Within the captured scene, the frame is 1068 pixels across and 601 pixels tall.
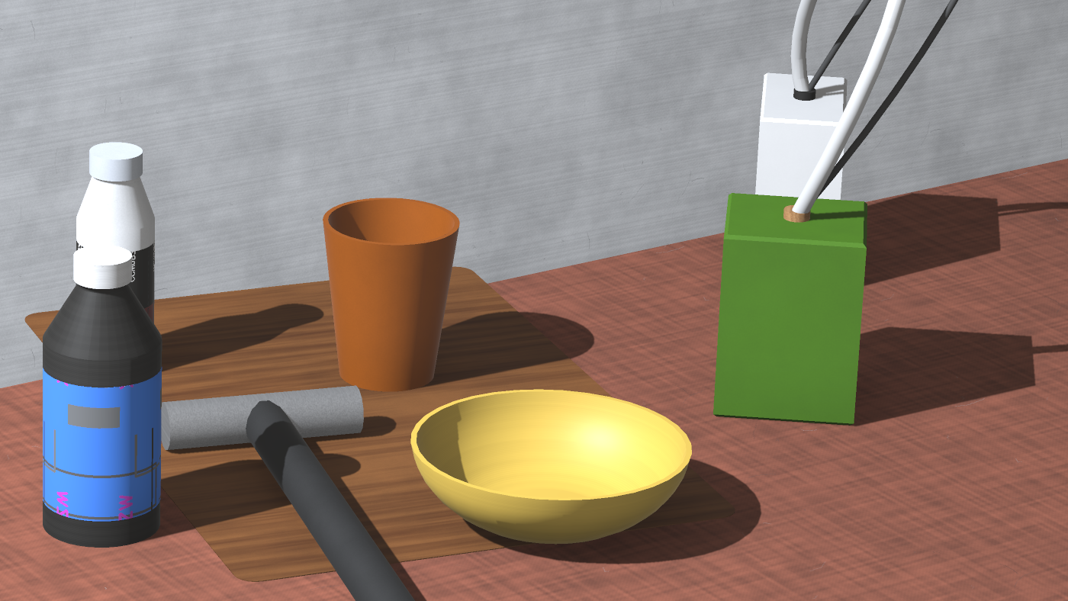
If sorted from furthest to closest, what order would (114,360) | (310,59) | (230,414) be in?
(310,59) → (230,414) → (114,360)

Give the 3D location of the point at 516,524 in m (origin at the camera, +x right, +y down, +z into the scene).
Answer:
(-0.009, 0.116, 2.252)

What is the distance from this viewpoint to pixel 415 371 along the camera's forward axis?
247.8 cm

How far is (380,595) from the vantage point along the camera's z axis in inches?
85.35

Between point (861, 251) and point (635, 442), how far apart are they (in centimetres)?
17.7

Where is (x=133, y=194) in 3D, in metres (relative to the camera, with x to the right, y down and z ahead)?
(-0.226, -0.060, 2.447)

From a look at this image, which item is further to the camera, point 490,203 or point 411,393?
point 490,203

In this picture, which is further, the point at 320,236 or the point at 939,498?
the point at 320,236

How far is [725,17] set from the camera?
3161mm

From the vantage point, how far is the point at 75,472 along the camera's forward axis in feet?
7.386

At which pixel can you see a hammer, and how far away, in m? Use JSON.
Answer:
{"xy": [296, 468], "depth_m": 2.311}

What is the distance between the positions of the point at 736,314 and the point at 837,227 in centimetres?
7.5

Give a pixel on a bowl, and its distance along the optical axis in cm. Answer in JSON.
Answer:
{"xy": [550, 463], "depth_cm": 236.5}

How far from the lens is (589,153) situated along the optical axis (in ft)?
10.256

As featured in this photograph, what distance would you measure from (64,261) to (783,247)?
64.8 cm

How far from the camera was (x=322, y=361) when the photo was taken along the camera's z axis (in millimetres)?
2517

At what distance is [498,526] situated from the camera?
2.261 m

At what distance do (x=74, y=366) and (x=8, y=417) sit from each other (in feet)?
0.663

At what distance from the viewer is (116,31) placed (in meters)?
2.854
